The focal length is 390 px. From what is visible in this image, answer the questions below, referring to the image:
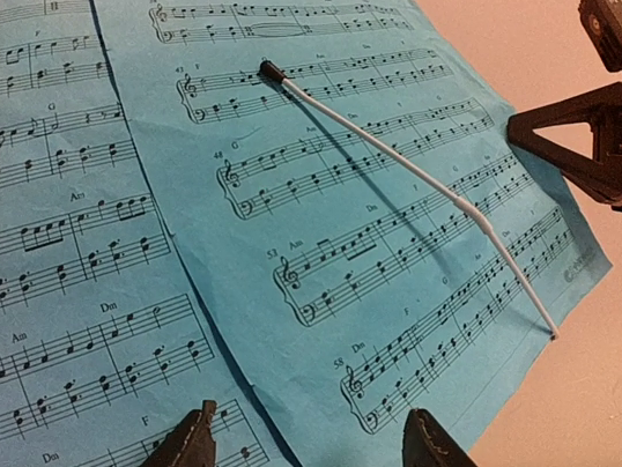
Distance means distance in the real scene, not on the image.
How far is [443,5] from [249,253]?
49.2cm

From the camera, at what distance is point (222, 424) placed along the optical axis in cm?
10.5

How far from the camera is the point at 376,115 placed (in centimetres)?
18.6

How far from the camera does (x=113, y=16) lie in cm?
13.2

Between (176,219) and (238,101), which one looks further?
(238,101)

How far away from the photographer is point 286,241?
140 millimetres

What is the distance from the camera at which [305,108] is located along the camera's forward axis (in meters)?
0.167

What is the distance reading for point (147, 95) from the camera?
133 mm

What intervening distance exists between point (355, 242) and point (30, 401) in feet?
0.409

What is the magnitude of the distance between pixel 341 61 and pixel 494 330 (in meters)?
0.153

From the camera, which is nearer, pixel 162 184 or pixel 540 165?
pixel 162 184

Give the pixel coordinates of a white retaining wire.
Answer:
(417, 172)

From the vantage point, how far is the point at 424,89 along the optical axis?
21.4 cm

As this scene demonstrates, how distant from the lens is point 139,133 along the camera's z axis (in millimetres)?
127

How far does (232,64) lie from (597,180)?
7.78 inches

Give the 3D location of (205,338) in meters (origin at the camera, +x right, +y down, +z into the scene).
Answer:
(-0.032, 0.032, 0.115)

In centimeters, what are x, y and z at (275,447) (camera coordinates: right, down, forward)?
(-1.1, 6.6, 10.8)

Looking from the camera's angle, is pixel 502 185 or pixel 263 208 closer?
pixel 263 208
